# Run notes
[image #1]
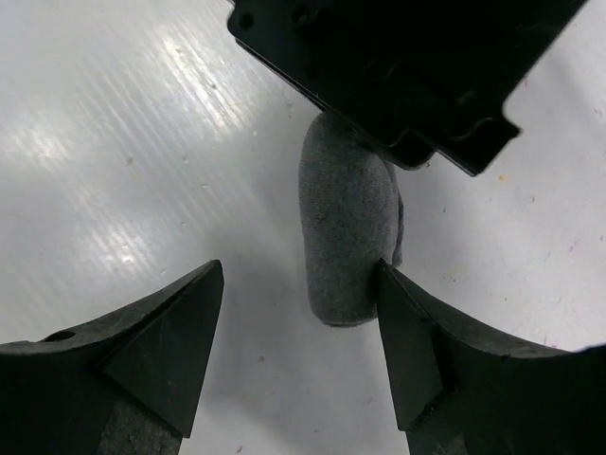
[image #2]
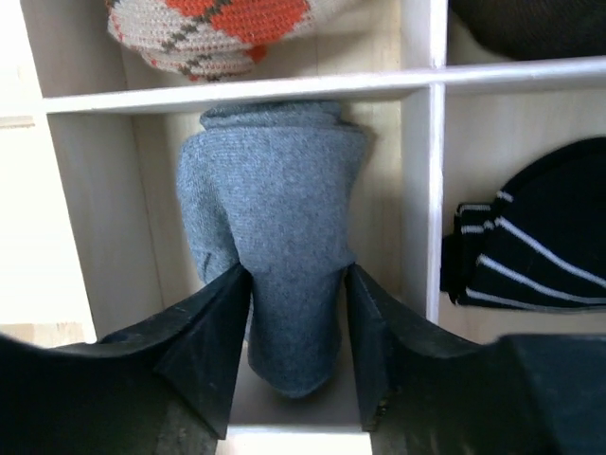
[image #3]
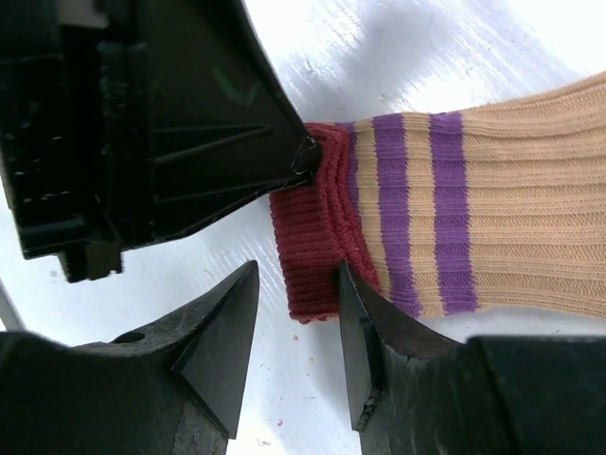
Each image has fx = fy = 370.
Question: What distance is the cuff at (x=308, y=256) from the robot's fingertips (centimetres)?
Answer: 0.9 cm.

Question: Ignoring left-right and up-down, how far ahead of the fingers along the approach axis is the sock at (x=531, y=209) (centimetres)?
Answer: 1.1 cm.

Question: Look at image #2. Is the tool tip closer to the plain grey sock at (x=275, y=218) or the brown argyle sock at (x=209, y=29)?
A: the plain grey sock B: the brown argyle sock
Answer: A

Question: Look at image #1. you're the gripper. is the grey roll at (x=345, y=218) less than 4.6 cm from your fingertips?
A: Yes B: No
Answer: A

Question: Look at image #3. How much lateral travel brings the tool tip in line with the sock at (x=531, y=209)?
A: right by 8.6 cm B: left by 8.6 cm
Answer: A

